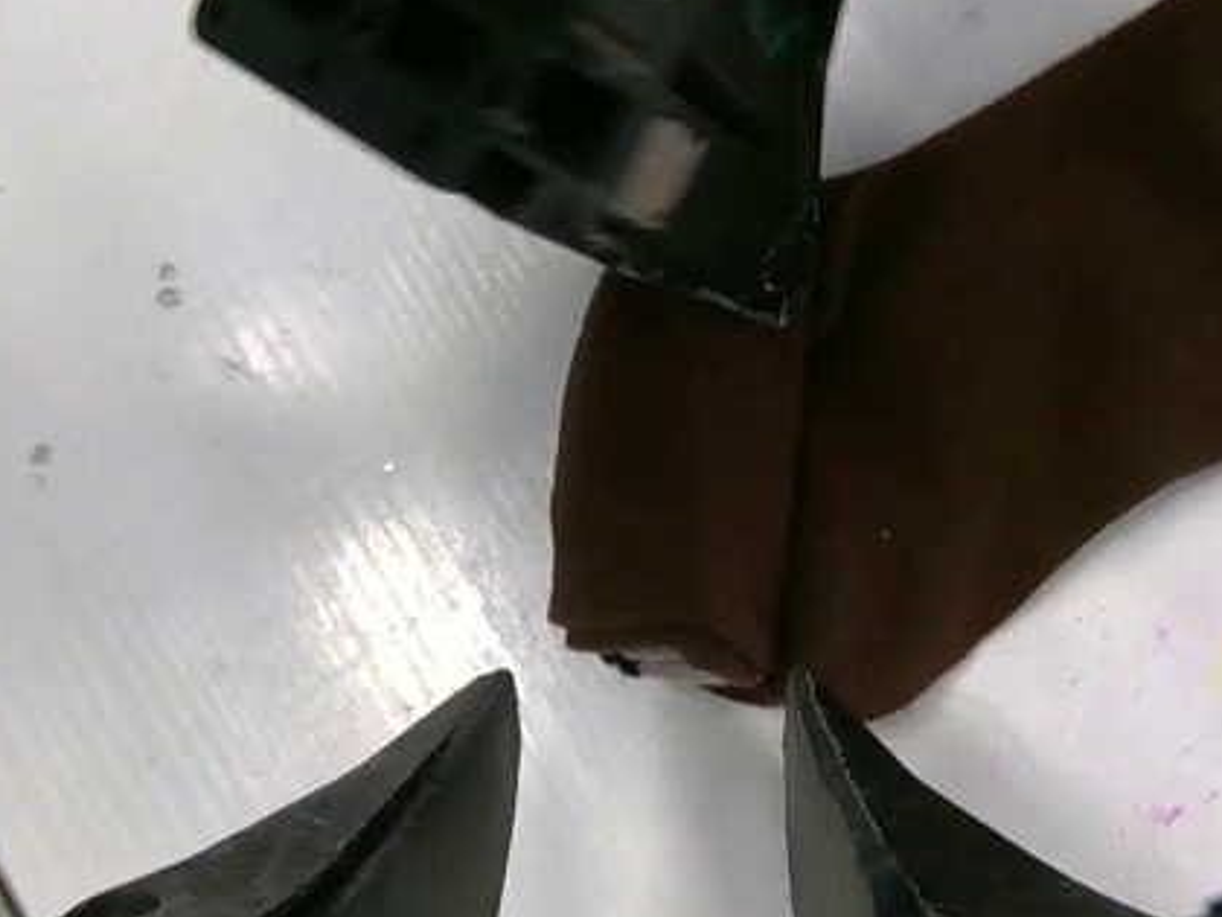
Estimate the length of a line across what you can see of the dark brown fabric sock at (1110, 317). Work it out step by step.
True size: about 7.3 cm
Opposite edges: (998, 102), (1191, 470)
Size in pixels = sqrt((1191 - 998)^2 + (470 - 102)^2) = 416 px
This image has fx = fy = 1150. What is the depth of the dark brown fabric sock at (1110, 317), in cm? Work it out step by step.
Distance = focal length * true size / size in pixels = 1150 * 7.3 / 416 = 20.2 cm
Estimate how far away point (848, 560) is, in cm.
19.3
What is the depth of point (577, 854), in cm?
20.3
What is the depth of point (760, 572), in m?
0.187
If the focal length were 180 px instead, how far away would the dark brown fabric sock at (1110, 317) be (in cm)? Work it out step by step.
Distance = focal length * true size / size in pixels = 180 * 7.3 / 416 = 3.2 cm
